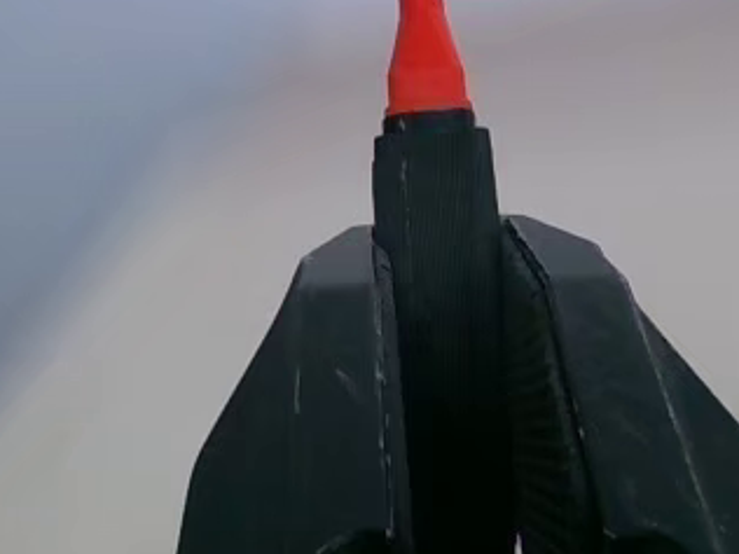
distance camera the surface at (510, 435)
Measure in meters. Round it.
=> It's 0.09 m away.
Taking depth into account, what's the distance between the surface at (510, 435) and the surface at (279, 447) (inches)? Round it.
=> Around 1 in, point to point.
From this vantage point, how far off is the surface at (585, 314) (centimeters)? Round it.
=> The camera is 7 cm from the surface at (585, 314).
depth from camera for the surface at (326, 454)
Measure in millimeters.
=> Approximately 65 mm.
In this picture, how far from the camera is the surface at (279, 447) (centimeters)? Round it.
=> I'd estimate 7 cm.
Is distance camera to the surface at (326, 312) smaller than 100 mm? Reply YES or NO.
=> YES
